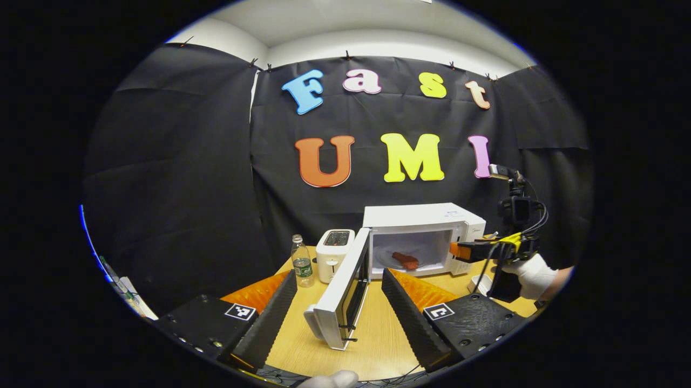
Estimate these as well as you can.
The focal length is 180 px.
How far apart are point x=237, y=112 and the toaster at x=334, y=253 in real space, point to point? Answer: 86 centimeters.
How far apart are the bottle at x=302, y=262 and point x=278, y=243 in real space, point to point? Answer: 51 centimeters.
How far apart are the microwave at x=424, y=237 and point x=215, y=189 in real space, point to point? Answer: 93 centimeters.
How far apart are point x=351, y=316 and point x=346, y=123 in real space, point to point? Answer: 92 centimeters.
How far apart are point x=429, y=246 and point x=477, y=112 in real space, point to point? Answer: 98 centimeters.
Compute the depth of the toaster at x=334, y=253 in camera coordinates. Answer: 50 centimeters.
